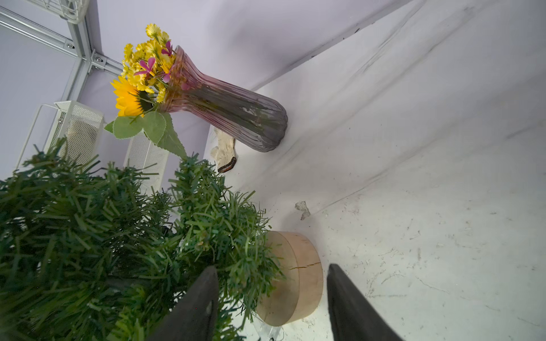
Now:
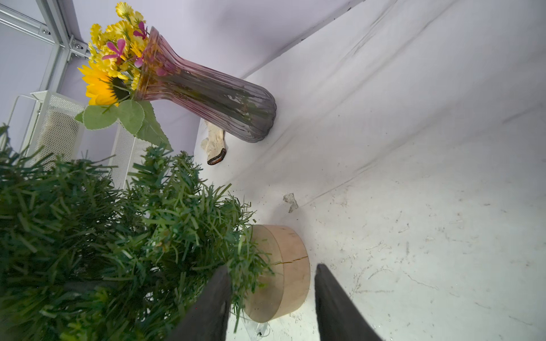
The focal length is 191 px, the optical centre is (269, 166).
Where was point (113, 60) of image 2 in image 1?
[143, 75]
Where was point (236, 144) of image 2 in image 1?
[247, 153]
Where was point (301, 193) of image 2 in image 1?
[313, 201]
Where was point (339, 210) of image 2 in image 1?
[352, 217]
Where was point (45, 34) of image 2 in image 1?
[70, 48]
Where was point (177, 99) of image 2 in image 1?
[196, 111]
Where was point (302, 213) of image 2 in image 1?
[314, 220]
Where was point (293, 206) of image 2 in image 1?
[305, 213]
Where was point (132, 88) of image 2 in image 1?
[157, 100]
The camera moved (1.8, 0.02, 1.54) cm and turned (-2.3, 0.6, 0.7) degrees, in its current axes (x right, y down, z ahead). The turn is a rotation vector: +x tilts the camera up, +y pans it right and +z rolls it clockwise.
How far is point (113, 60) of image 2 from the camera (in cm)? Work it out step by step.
In image 1: (143, 75)
Lens distortion: small, but non-square pixels can throw off triangulation
Depth ≈ 23.4 cm
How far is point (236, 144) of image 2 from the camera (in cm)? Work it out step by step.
In image 1: (247, 153)
Lens distortion: small
With the camera's turn undone = (247, 153) rotated by (2.3, -0.6, -0.7) degrees = (245, 146)
Disparity in x = 245 − 236 = 9 px, too small to triangulate
Depth ≈ 46.9 cm
